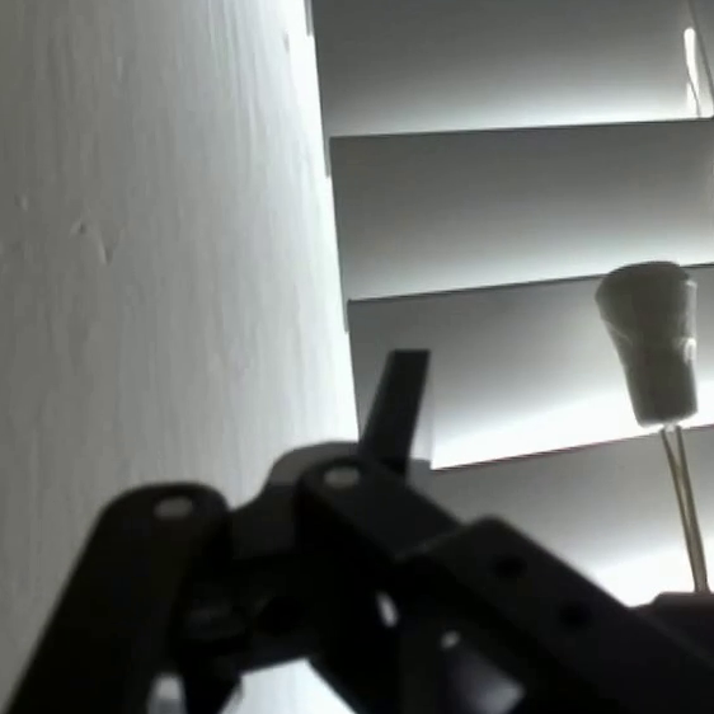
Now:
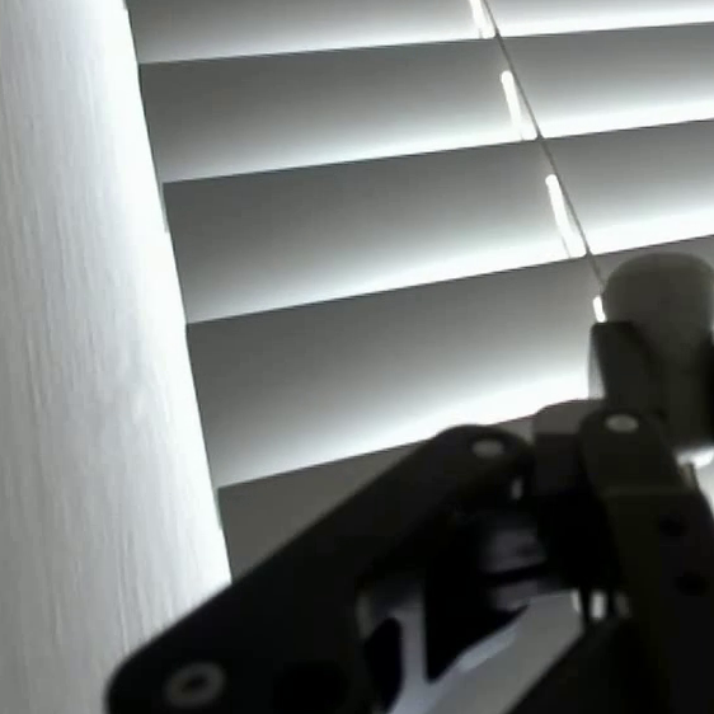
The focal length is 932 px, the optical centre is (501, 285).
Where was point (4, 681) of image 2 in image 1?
[115, 4]
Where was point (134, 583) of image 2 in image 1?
out of view
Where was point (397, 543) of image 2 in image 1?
on the gripper
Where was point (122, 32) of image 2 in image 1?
out of view
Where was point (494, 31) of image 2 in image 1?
out of view
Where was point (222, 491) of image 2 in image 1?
out of view
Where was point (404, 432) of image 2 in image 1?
out of view
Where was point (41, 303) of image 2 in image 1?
out of view
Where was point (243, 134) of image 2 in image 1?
out of view
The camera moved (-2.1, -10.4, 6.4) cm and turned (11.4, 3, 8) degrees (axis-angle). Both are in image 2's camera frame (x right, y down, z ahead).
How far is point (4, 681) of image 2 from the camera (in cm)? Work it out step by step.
Match in image 1: (115, 4)
Lens distortion: small
With the camera's turn undone = (115, 4) rotated by (-11.4, -3, -8) degrees = (48, 251)
Shift in y = 251 - 681 = -430 px
Pixels from centre = 251 - 285 = -34 px
Depth = (focal length * move down - pixels from centre * move ahead) / shift = (932 * (-10.4) - (-34) * 6.4) / (-430) = (-9692.8 - (-217.6)) / (-430) = -9475.2 / (-430) = 22.0 cm
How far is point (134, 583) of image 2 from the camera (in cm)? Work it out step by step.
Match in image 1: out of view, so can't triangulate
Depth by eye: about 23.9 cm
